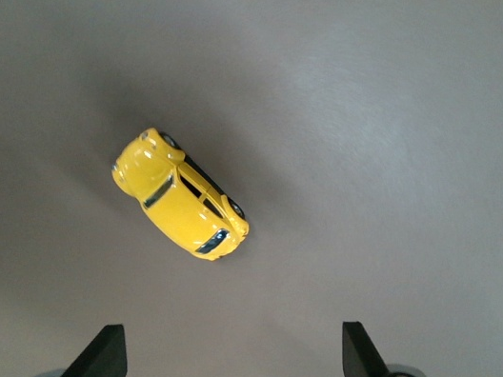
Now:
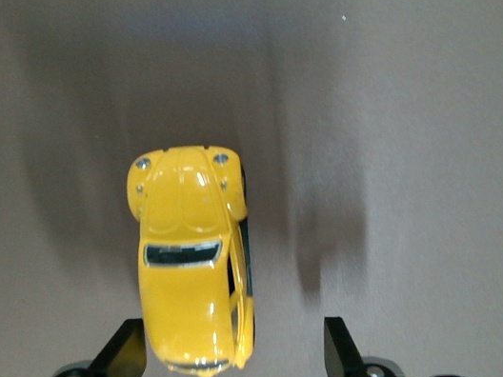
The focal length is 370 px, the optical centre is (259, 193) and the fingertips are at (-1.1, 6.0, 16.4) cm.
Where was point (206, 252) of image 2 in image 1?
[168, 183]
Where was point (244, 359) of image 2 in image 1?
[242, 233]
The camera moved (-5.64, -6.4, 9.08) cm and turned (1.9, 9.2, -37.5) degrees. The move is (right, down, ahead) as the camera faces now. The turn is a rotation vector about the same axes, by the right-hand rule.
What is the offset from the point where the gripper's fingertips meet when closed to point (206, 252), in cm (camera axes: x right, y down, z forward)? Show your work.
Match in image 1: (168, 183)
Lens distortion: small
With the camera's turn undone = (168, 183) rotated by (-1.9, -9.2, 37.5) degrees = (129, 119)
Disparity in y = 119 - 252 = -133 px
Pixels from centre = 119 - 193 = -74 px
Depth = (focal length × move down - pixels from centre × move ahead) / disparity = (370 × (-6.4) - (-74) × 9.08) / (-133) = (-2368 - (-671.92)) / (-133) = -1696.08 / (-133) = 12.8 cm
Right of the camera = (x - centre x) × depth / focal length = (206 - 259) × 12.8 / 370 = -1.8 cm
Down from the camera = (y - centre y) × depth / focal length = (252 - 193) × 12.8 / 370 = 2.0 cm
Offset = (right, down, depth) - fingertips = (-1.8, 2.0, 12.8) - (-1.1, 6.0, 16.4) = (-0.7, -4.0, -3.6) cm
Between the fingers? no
